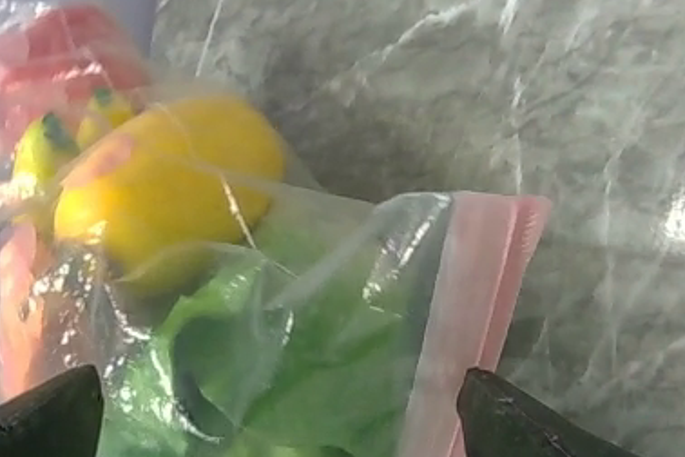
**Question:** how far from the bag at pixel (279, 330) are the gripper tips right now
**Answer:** Distance is 2.0 cm.

